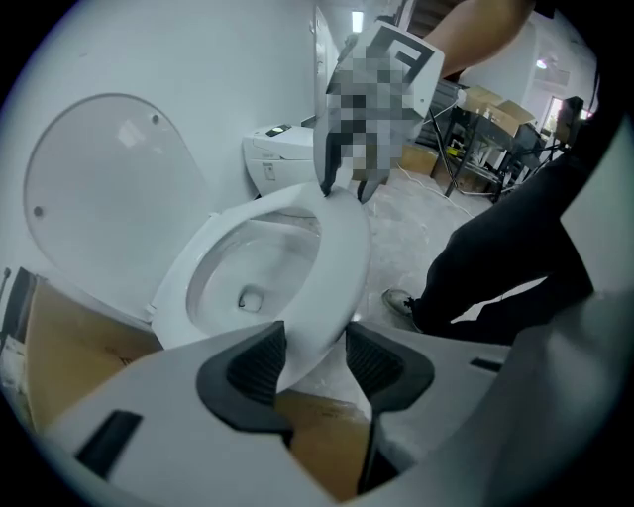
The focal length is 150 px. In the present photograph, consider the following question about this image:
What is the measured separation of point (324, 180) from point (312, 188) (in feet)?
0.157

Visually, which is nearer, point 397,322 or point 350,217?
point 350,217

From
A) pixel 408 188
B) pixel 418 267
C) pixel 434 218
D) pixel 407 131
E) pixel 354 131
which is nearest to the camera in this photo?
pixel 407 131

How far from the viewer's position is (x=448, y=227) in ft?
3.204

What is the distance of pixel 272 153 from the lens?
669 mm

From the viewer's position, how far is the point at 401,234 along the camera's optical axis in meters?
0.922

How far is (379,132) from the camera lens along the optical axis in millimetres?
127

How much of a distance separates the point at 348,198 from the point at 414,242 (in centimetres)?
93.0

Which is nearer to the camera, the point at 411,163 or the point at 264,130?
the point at 264,130

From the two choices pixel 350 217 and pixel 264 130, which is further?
pixel 264 130

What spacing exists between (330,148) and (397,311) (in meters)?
0.697

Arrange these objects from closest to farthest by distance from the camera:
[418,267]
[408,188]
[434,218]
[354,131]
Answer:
[354,131], [418,267], [434,218], [408,188]

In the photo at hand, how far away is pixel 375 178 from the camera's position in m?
0.154

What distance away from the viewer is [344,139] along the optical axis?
15.4 centimetres

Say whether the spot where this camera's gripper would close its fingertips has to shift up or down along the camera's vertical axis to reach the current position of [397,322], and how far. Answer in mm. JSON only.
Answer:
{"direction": "down", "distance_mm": 272}

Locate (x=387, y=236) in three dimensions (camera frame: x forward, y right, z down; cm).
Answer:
(91.1, 45.9, -10.2)

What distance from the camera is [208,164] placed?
22.32 inches

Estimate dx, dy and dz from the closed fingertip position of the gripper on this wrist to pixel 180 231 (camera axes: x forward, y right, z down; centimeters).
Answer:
(19.0, -35.3, -10.6)

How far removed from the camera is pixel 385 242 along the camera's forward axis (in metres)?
0.882

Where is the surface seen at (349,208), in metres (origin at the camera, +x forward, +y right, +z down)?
(0.167, 0.037, -0.050)

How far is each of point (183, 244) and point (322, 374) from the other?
2.176ft

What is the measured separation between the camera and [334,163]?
17.3cm

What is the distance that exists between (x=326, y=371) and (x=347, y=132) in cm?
72.4

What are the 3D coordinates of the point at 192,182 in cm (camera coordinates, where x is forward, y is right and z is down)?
(30.0, -32.2, -18.0)

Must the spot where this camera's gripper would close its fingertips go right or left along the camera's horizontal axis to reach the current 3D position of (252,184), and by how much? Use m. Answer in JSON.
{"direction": "left", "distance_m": 0.458}

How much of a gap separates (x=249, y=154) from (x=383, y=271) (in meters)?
0.993

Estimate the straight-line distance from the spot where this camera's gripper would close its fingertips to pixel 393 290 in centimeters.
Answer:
66.2
